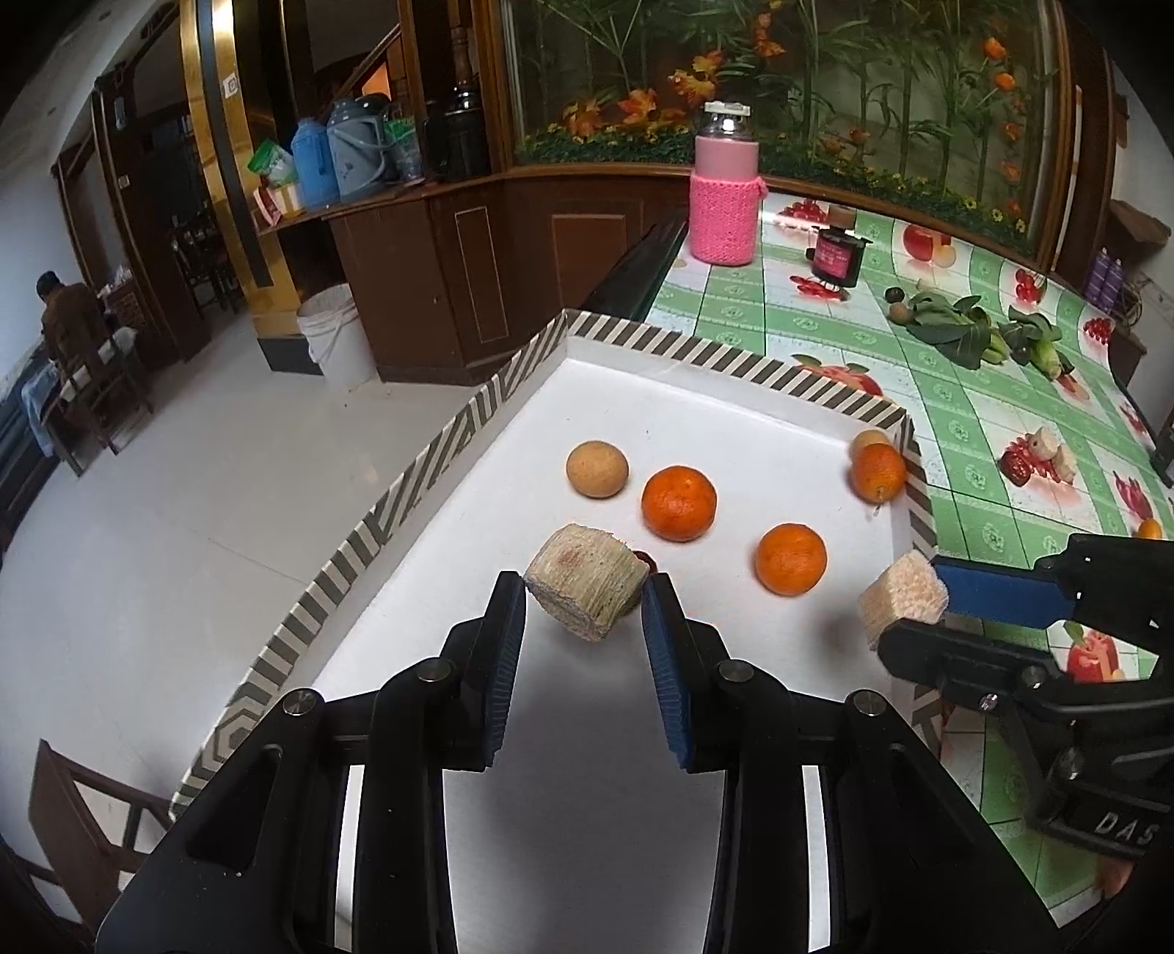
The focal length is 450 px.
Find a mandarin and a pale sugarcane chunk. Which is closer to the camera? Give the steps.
Mandarin: at (679, 501), depth ≈ 18.2 cm
Pale sugarcane chunk: at (585, 577), depth ≈ 10.8 cm
Comparison: 10.8 < 18.2
Closer to the camera: pale sugarcane chunk
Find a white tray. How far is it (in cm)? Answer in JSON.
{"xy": [585, 842], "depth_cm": 11.5}
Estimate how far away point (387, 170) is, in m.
1.106
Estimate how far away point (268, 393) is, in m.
1.741
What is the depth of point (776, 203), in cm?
50.5
